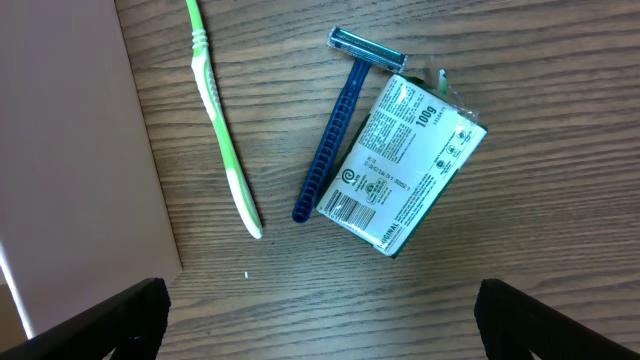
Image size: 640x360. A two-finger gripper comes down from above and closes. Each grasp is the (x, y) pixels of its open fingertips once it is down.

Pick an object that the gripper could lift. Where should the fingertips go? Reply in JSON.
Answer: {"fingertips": [[334, 130], [449, 196]]}

